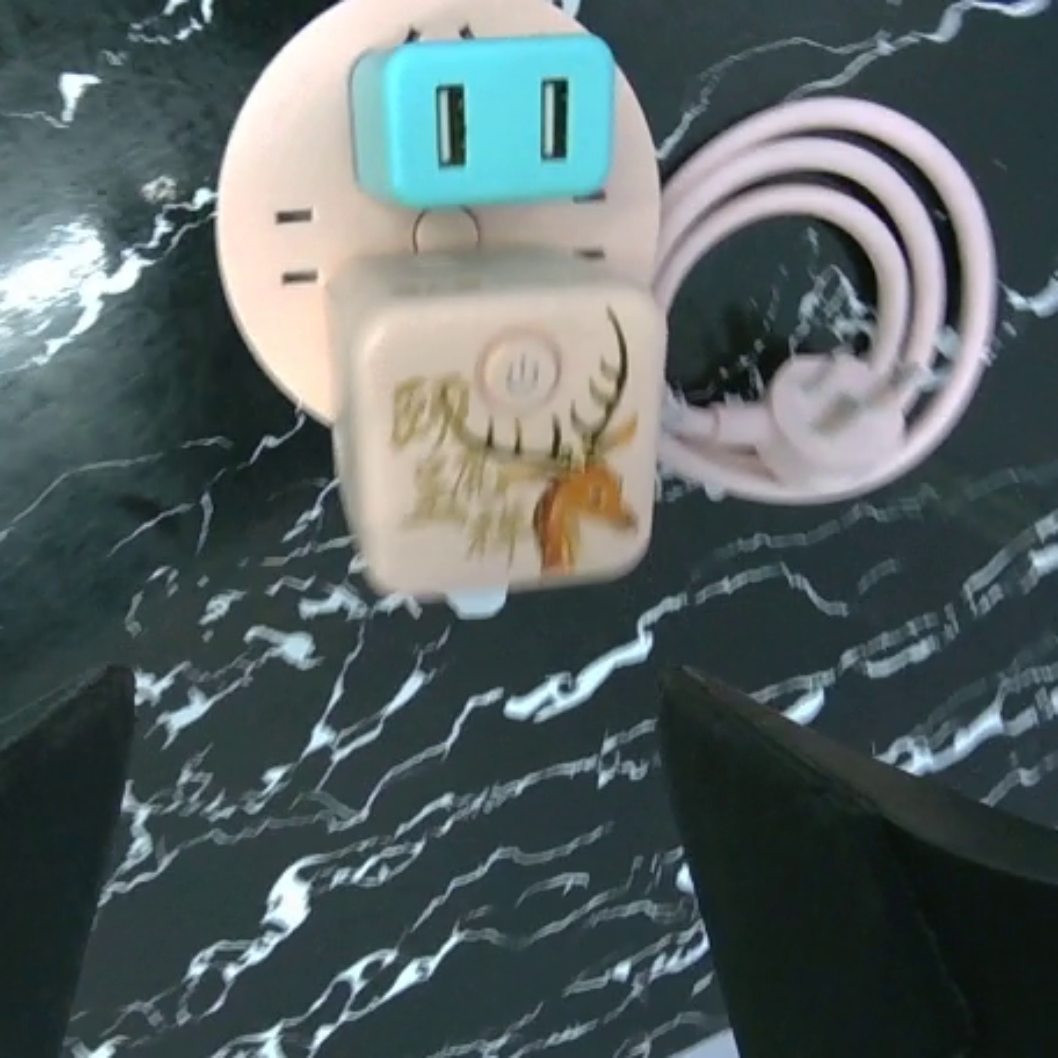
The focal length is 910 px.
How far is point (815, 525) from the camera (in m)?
0.284
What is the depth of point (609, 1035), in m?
0.378
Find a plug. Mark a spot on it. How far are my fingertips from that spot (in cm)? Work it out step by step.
Where the fingertips would meet: at (392, 685), depth ≈ 14.9 cm
Plug: at (465, 121), depth ≈ 15.2 cm
Ahead = object depth - fingertip depth = 15.2 - 14.9 = 0.3 cm
Right of the fingertips ≈ 1.2 cm
Down from the fingertips ≈ -9.4 cm
Straight-line distance = √(ahead² + right² + down²) = √(0.3² + 1.2² + (-9.4)²) = 9.5 cm
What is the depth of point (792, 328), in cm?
25.4
